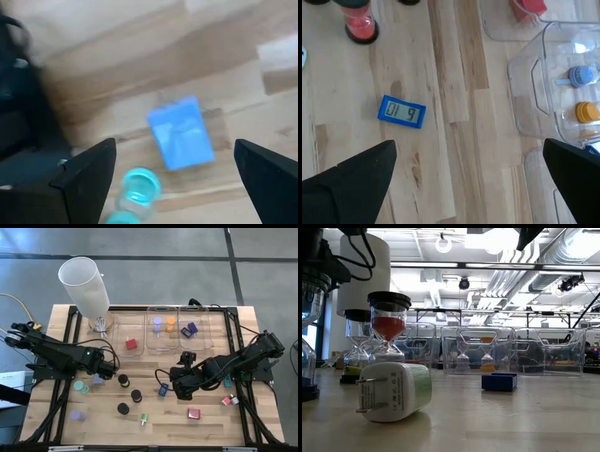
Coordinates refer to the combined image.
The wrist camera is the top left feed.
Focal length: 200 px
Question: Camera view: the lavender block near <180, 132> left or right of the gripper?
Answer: right

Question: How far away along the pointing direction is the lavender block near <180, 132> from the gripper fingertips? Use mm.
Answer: 63mm

